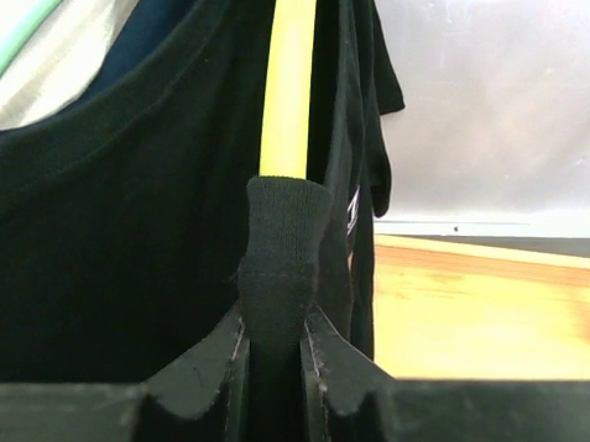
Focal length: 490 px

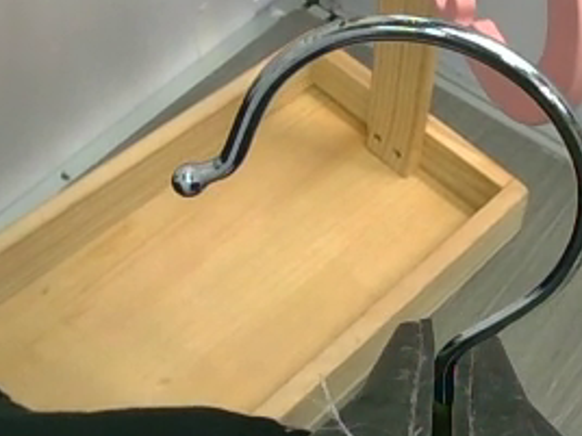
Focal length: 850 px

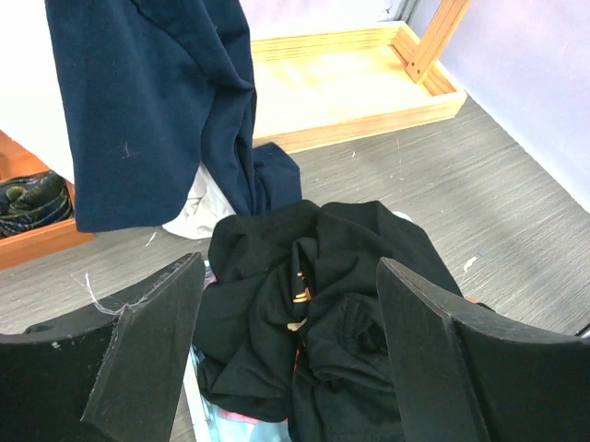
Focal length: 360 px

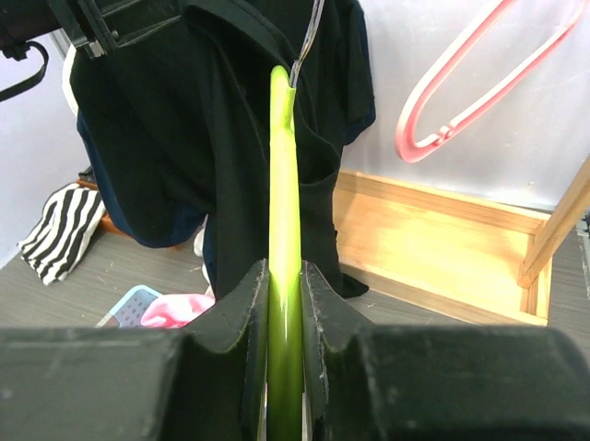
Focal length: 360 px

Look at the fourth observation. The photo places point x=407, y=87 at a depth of 0.670 meters.
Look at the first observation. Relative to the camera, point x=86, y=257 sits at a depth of 0.166 meters.
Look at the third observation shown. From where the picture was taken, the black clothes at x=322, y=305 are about 0.293 meters away.
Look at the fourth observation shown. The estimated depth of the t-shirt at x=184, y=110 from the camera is 0.461 meters.
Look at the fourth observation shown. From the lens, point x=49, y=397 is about 0.030 meters away.
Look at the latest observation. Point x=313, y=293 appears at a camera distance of 0.104 meters.
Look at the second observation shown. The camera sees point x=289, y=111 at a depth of 0.737 meters.
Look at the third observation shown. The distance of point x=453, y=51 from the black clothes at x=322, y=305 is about 0.751 meters.
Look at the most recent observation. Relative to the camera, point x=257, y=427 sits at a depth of 0.084 meters.
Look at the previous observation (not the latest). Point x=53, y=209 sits 0.413 meters from the camera.
